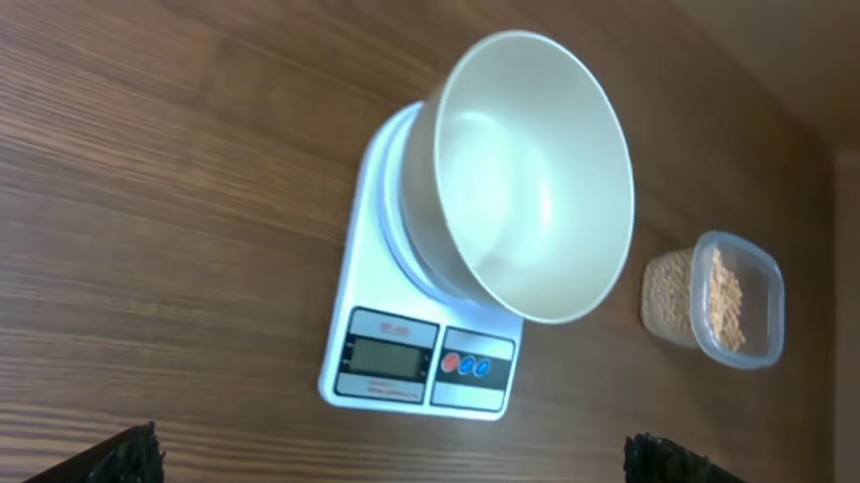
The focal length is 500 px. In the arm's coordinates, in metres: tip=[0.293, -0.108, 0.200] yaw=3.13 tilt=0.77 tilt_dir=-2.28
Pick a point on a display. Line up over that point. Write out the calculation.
Display: pixel (379, 356)
Going straight down, the gripper lands at: (198, 376)
Error right in the picture ≈ 0.104 m
Error up in the picture ≈ 0.010 m
Picture right, in the arm's axes = (cos(yaw), sin(yaw)) = (cos(3.13), sin(3.13)) = (-1.000, 0.012)
Picture up, in the arm's axes = (-sin(yaw), cos(yaw)) = (-0.012, -1.000)
Move = error right × picture right + error up × picture up = 0.104 × (-1.000, 0.012) + 0.010 × (-0.012, -1.000) = (-0.104, -0.009) m
Target = tip + move = (0.293, -0.108) + (-0.104, -0.009) = (0.189, -0.117) m
Distance to move = √((-0.104)² + (-0.009)²) = 0.104 m
Already lined up (within 0.02 m)? 0.104 ≥ 0.02, so no
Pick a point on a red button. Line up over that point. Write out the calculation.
Red button: pixel (452, 358)
Going straight down, the gripper lands at: (198, 376)
Error right in the picture ≈ 0.162 m
Error up in the picture ≈ 0.008 m
Picture right, in the arm's axes = (cos(yaw), sin(yaw)) = (cos(3.13), sin(3.13)) = (-1.000, 0.012)
Picture up, in the arm's axes = (-sin(yaw), cos(yaw)) = (-0.012, -1.000)
Move = error right × picture right + error up × picture up = 0.162 × (-1.000, 0.012) + 0.008 × (-0.012, -1.000) = (-0.162, -0.006) m
Target = tip + move = (0.293, -0.108) + (-0.162, -0.006) = (0.131, -0.114) m
Distance to move = √((-0.162)² + (-0.006)²) = 0.162 m
Already lined up (within 0.02 m)? 0.162 ≥ 0.02, so no
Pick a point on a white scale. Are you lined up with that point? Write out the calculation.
White scale: pixel (421, 345)
Going straight down, the gripper lands at: (198, 376)
Error right in the picture ≈ 0.135 m
Error up in the picture ≈ 0.017 m
Picture right, in the arm's axes = (cos(yaw), sin(yaw)) = (cos(3.13), sin(3.13)) = (-1.000, 0.012)
Picture up, in the arm's axes = (-sin(yaw), cos(yaw)) = (-0.012, -1.000)
Move = error right × picture right + error up × picture up = 0.135 × (-1.000, 0.012) + 0.017 × (-0.012, -1.000) = (-0.135, -0.015) m
Target = tip + move = (0.293, -0.108) + (-0.135, -0.015) = (0.158, -0.123) m
Distance to move = √((-0.135)² + (-0.015)²) = 0.136 m
Lined up (within 0.02 m)? 0.136 ≥ 0.02, so no
